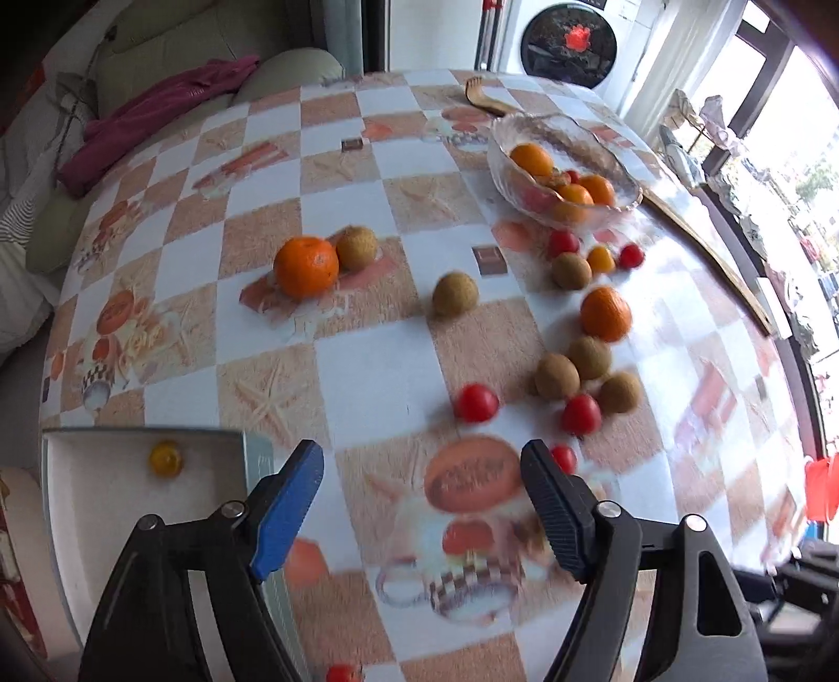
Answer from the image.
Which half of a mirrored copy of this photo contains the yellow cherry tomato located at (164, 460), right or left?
right
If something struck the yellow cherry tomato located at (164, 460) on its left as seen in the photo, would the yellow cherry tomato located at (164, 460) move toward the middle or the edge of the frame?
the middle
